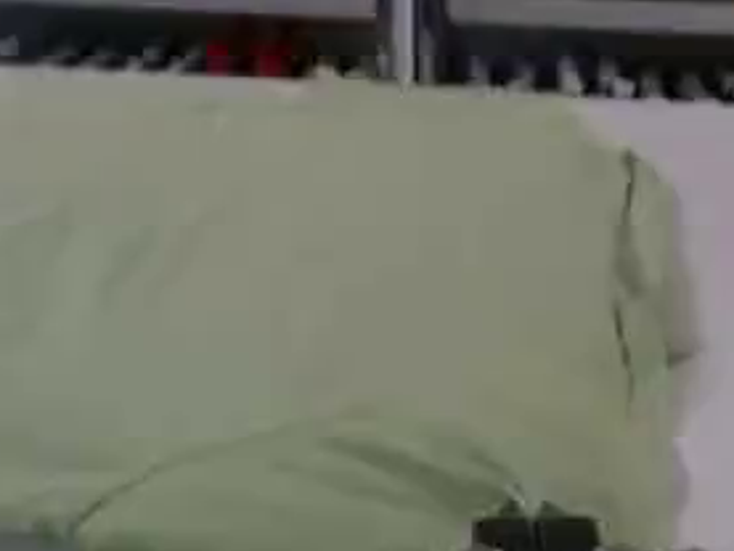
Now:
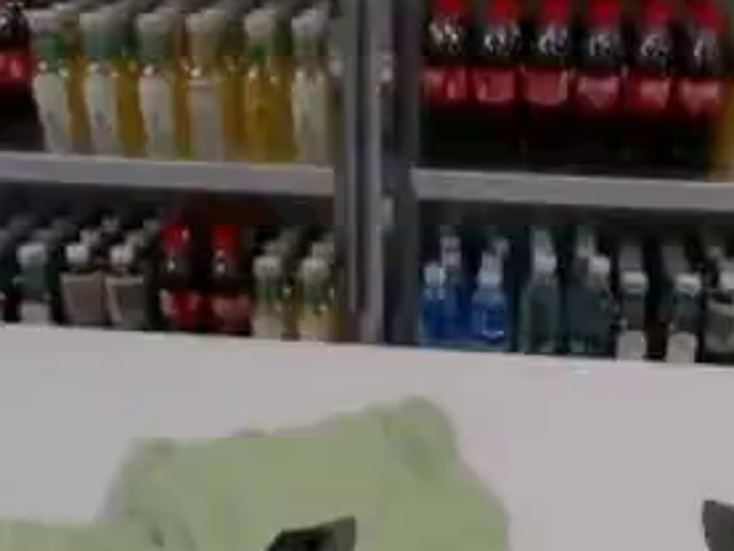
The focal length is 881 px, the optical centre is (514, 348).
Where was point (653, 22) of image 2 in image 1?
out of view
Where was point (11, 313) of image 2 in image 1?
hidden
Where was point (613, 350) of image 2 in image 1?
hidden
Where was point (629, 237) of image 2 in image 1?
[649, 66]
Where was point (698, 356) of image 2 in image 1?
hidden
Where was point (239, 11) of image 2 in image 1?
out of view
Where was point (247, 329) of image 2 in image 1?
hidden
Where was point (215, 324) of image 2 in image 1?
hidden
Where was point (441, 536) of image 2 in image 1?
[552, 198]
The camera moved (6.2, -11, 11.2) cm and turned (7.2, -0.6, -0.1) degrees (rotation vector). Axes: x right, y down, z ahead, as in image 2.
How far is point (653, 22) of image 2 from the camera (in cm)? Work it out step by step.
Same point in image 1: out of view, so can't triangulate
Depth by eye ≈ 121.5 cm
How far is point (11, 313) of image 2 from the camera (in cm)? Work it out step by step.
Same point in image 1: hidden, so can't triangulate
Depth by eye ≈ 136.8 cm
